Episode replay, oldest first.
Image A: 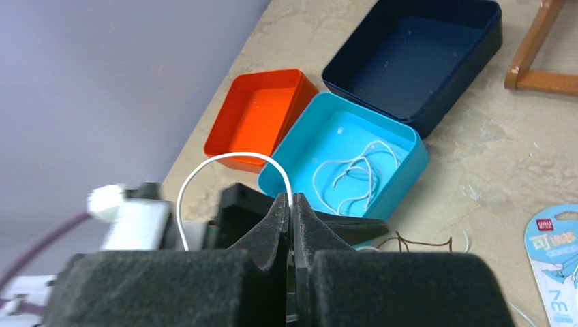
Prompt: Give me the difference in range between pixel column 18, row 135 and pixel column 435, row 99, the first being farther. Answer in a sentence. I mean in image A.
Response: The camera's distance to pixel column 18, row 135 is greater than its distance to pixel column 435, row 99 by 20.3 centimeters.

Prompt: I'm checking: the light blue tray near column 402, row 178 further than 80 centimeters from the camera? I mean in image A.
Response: No

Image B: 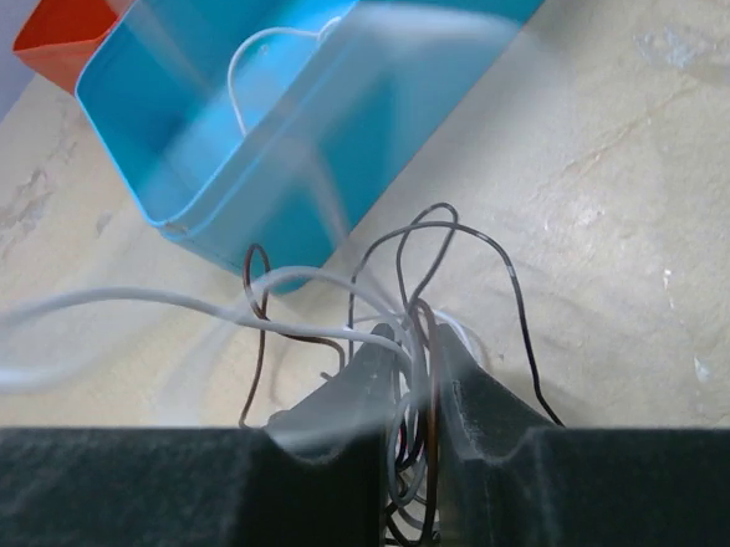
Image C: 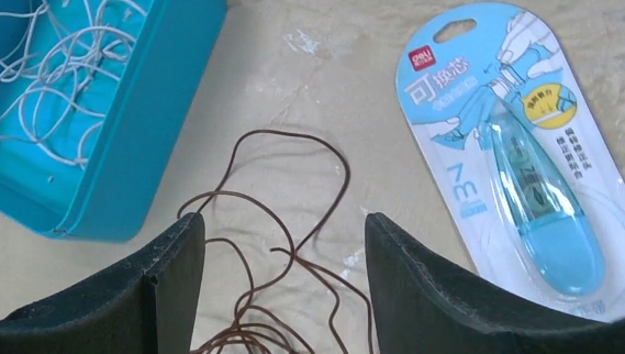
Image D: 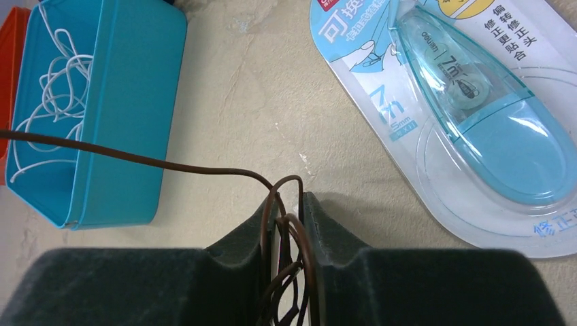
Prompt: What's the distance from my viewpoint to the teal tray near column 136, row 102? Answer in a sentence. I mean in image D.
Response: The teal tray near column 136, row 102 appears at a camera distance of 21.3 centimeters.

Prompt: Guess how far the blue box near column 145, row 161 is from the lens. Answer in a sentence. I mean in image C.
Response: Seen from the camera, the blue box near column 145, row 161 lies at a depth of 28.5 centimeters.

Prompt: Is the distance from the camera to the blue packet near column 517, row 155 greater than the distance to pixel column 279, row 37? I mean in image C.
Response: No

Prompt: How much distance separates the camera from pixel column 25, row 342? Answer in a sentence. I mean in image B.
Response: In camera coordinates, pixel column 25, row 342 has a depth of 35.2 centimeters.

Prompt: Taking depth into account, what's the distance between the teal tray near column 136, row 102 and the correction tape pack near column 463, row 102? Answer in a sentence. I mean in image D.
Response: Going straight from the teal tray near column 136, row 102 to the correction tape pack near column 463, row 102 covers 20.7 centimeters.

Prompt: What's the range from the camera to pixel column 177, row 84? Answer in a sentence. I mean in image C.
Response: The depth of pixel column 177, row 84 is 28.8 centimeters.

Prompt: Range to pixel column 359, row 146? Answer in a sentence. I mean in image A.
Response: The z-distance from the camera to pixel column 359, row 146 is 44.8 centimeters.

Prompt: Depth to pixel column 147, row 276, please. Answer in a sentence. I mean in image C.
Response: The z-distance from the camera to pixel column 147, row 276 is 9.2 centimeters.

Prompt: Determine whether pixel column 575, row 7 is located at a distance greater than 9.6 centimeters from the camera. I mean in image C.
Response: Yes

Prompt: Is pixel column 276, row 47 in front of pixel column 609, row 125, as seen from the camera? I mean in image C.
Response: No

